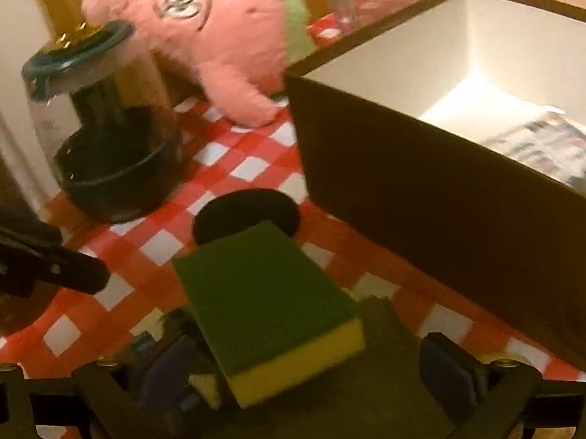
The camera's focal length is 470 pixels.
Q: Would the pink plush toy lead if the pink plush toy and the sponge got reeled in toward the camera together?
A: no
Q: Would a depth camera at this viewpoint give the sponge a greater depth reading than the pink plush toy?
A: no
